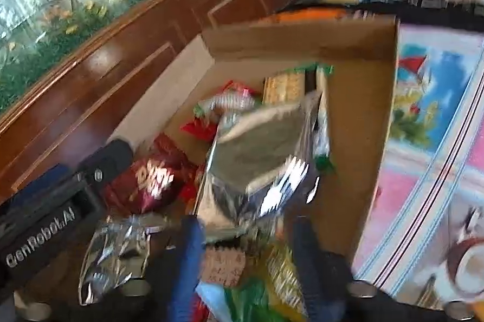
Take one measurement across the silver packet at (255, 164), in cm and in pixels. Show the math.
True size ≈ 5.6 cm
Endpoints: (209, 152), (307, 178)
Size in the image = √((307 − 209)² + (178 − 152)²) = 101 px
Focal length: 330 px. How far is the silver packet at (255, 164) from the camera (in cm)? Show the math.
Depth = focal length × true size / size in the image = 330 × 5.6 / 101 = 18.3 cm
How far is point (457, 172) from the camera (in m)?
0.171
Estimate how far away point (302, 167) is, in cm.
16.5
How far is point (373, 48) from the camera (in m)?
0.258
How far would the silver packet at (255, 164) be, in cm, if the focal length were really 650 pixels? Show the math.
Depth = focal length × true size / size in the image = 650 × 5.6 / 101 = 36.0 cm
